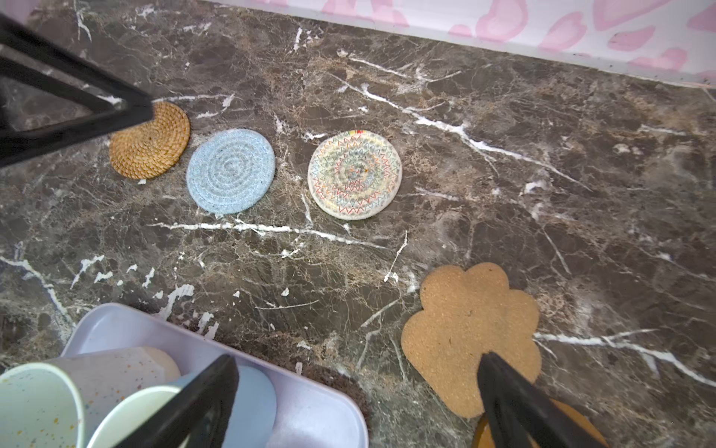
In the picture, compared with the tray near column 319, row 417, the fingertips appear higher.
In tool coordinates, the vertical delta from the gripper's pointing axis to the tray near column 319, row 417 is 6.2 inches down.
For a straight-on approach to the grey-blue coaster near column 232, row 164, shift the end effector 5.6 inches left and 0.5 inches up.
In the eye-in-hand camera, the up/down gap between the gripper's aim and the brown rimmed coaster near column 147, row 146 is 1.0 inches up.
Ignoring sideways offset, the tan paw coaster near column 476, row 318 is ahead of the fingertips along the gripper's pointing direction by 4.2 inches.
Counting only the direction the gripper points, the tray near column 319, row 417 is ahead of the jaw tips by 2.6 inches.
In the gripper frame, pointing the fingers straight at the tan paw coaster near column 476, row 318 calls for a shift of 4.5 inches right and 3.5 inches down.
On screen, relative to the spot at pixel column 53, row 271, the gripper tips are lower.
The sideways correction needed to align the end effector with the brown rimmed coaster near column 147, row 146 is 10.3 inches left.
